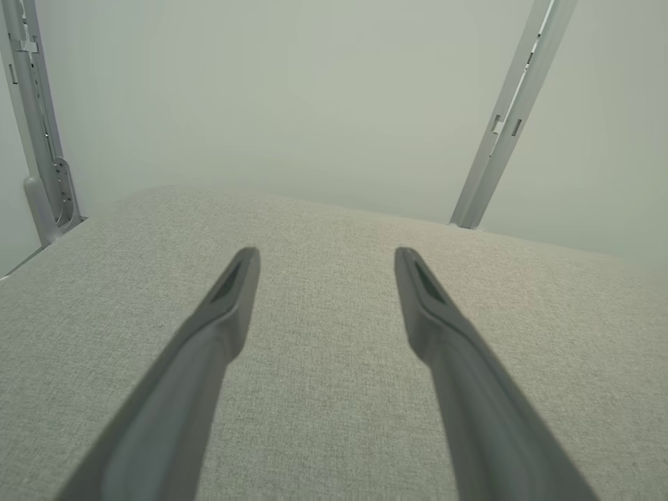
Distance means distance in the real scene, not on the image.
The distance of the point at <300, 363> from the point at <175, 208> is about 29.2 centimeters.
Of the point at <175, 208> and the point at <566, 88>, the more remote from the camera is the point at <566, 88>.
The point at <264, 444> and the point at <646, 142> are 93.9 centimeters apart.
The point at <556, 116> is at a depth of 70.8 centimeters.
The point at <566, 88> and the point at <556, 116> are 5.5 centimeters apart.
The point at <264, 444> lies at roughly 21.4 centimeters from the camera.
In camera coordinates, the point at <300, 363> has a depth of 26.2 centimeters.
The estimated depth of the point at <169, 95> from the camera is 70.3 centimeters.
